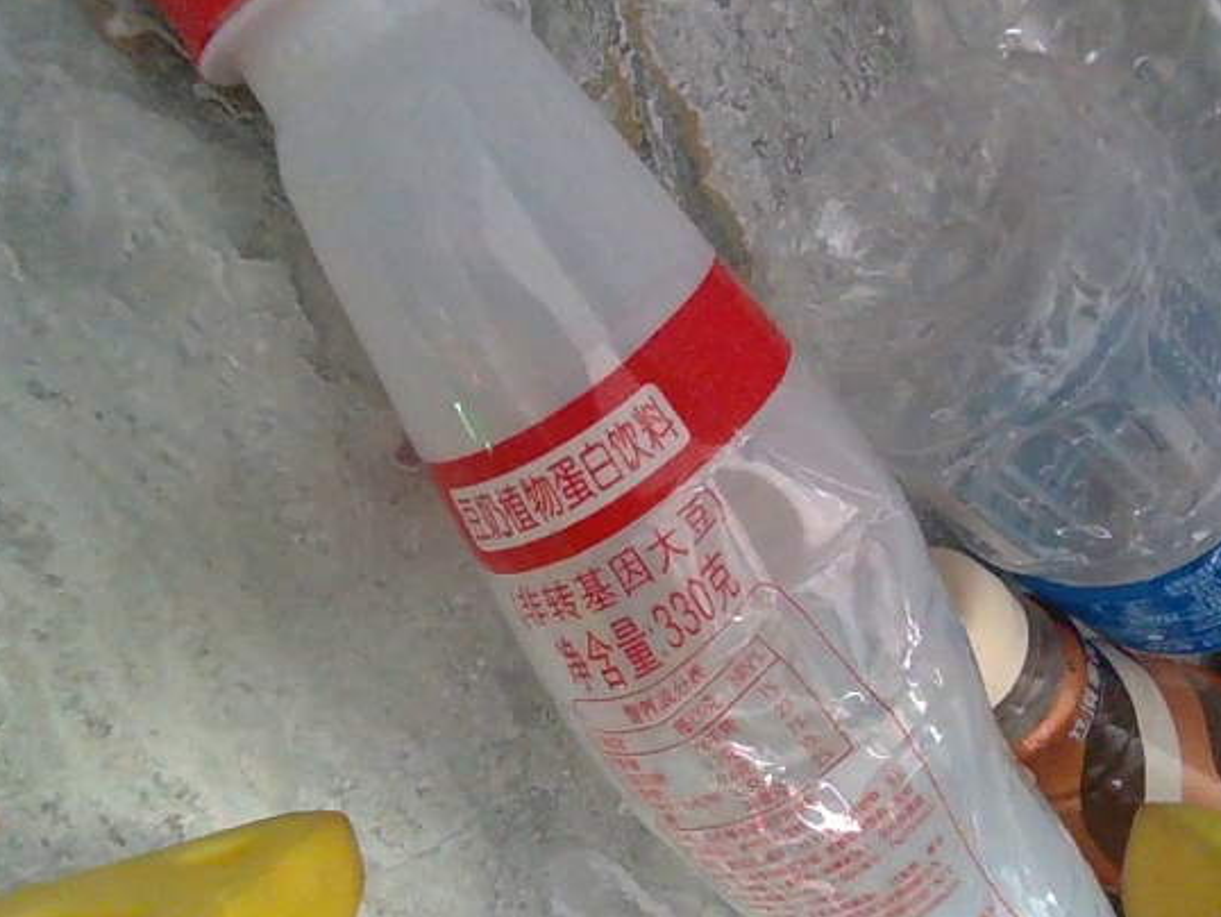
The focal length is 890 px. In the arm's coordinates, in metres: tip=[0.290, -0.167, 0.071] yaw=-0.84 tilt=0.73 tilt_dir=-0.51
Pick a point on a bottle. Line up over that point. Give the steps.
Bottle: pixel (716, 586)
Spot straight below the gripper: (641, 790)
Offset right in the image ≈ 0.006 m
Offset up in the image ≈ 0.026 m
Image right, in the arm's axes = (cos(yaw), sin(yaw)) = (cos(-0.84), sin(-0.84)) = (0.667, -0.745)
Image up, in the arm's axes = (-sin(yaw), cos(yaw)) = (0.745, 0.667)
Move = offset right * image right + offset up * image up = 0.006 * (0.667, -0.745) + 0.026 * (0.745, 0.667) = (0.023, 0.013) m
New position = tip + move = (0.290, -0.167) + (0.023, 0.013) = (0.313, -0.154) m
Length of the move = sqrt(0.023^2 + 0.013^2) = 0.026 m
Already lined up (within 0.02 m)? 0.026 >= 0.02, so no
